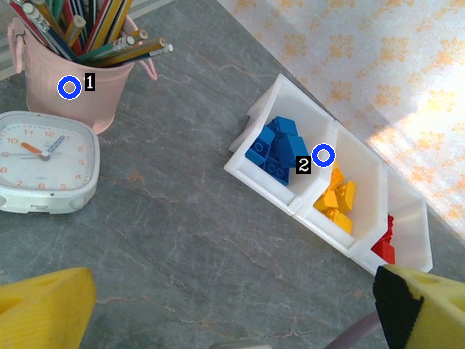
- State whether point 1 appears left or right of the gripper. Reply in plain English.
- Left.
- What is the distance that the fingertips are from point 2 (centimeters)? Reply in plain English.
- About 35.3 cm from point 2.
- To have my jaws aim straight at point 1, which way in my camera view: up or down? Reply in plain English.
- In the picture, up.
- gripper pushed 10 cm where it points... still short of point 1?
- yes
